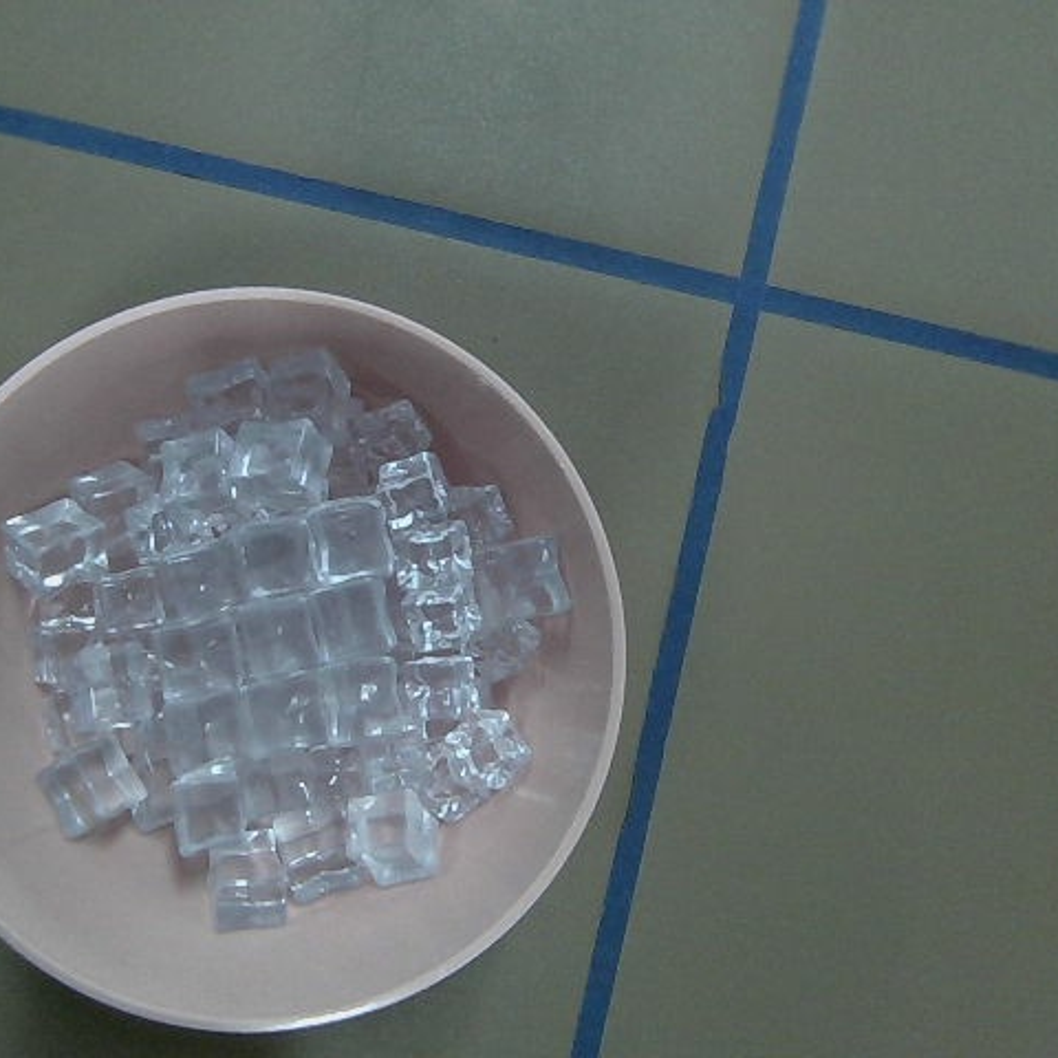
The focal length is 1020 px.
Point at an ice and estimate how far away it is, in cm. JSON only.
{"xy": [91, 783], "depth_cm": 32.4}
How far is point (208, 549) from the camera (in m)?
0.315
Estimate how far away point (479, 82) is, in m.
0.379
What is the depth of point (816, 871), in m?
0.379
